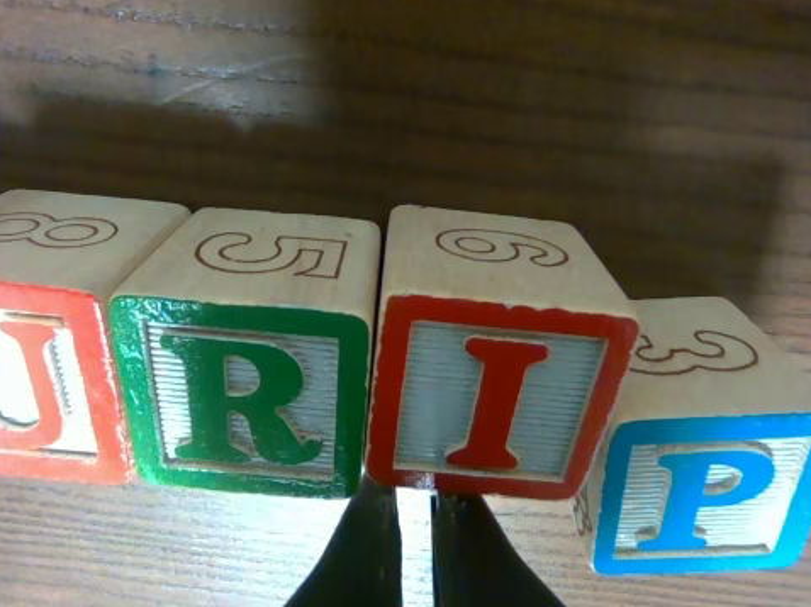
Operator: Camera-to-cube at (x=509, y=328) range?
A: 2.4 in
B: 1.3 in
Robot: A
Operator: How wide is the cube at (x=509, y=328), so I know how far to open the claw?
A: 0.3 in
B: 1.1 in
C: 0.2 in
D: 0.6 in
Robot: B
